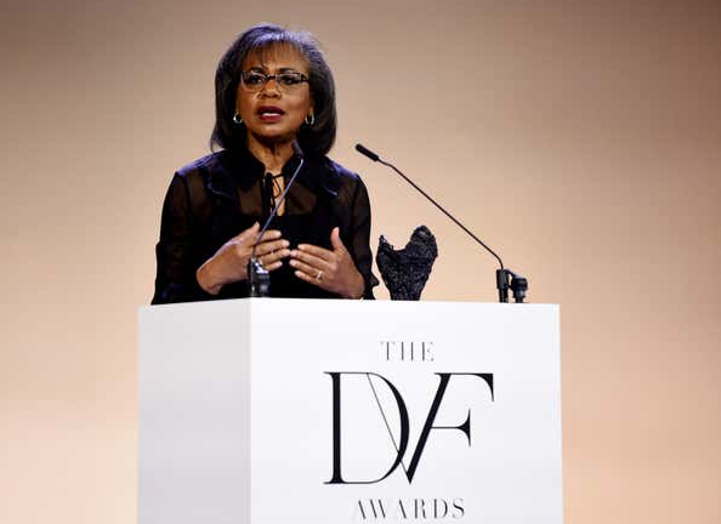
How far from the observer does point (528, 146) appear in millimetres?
10333

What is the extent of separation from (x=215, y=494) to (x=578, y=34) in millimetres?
5940

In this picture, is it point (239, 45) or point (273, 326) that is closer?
point (273, 326)

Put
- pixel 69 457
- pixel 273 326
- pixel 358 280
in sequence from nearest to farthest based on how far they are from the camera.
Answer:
pixel 273 326, pixel 358 280, pixel 69 457

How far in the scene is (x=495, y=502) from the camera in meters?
5.02

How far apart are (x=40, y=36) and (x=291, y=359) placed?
16.7 ft

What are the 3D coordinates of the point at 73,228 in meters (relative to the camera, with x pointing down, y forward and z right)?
(-0.12, 9.51, -1.02)

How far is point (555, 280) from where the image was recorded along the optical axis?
1026 centimetres

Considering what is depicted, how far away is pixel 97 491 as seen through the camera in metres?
9.40

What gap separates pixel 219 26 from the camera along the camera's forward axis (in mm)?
9829

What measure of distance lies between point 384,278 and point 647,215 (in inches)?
186

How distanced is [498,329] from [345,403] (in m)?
0.42

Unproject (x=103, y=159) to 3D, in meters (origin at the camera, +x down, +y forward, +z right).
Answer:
(-0.37, 9.59, -0.92)

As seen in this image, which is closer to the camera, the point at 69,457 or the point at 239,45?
the point at 239,45

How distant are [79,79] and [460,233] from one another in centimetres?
161

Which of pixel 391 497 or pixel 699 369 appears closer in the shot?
pixel 391 497

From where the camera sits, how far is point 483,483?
5.00m

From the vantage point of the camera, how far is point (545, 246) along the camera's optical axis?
404 inches

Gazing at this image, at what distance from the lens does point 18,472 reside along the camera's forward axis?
30.4 feet

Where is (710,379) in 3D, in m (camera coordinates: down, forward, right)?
(0.46, 10.50, 1.38)

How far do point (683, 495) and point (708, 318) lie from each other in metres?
0.70

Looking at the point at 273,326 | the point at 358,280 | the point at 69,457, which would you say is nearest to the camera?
the point at 273,326

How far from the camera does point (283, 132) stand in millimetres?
6266
